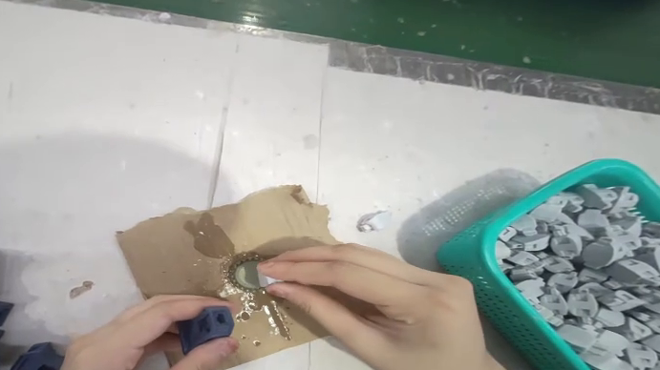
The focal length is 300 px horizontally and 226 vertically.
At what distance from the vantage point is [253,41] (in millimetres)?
276

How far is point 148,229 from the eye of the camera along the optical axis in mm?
175

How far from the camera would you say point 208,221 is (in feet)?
0.64

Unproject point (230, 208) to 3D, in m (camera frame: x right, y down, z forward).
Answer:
(-0.064, 0.019, 0.205)

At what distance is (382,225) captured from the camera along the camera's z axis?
0.25 meters

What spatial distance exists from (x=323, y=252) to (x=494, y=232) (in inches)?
4.35

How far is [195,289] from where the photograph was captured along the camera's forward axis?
0.569ft

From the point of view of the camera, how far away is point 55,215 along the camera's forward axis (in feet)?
0.49

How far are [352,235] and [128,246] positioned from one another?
0.16 m

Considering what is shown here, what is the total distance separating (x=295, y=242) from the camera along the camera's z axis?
0.22 m

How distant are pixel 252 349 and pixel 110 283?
112 mm

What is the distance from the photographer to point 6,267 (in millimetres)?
124

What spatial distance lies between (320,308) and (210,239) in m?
0.09

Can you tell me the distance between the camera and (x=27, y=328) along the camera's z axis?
0.11m

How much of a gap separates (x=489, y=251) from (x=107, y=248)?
0.775 ft

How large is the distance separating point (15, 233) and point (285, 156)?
0.674 feet

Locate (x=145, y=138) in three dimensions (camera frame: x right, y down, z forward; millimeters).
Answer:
(-126, -49, 202)

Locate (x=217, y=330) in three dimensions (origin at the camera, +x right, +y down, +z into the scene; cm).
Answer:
(-5.1, 9.7, 13.2)
